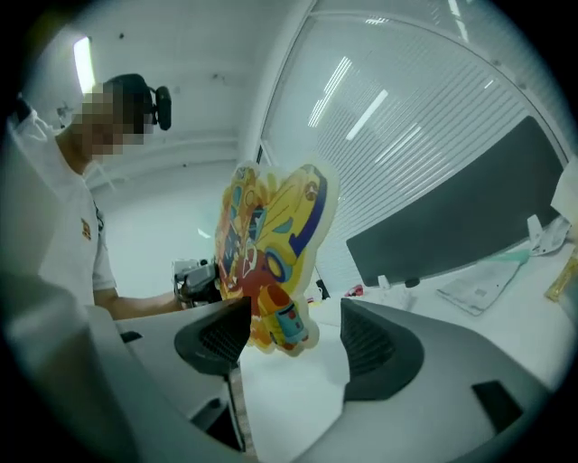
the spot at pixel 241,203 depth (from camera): 15.6cm.
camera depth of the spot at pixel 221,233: 19.6cm.
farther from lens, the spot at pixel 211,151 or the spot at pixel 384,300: The spot at pixel 211,151.
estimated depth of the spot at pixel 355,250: 58.2cm.
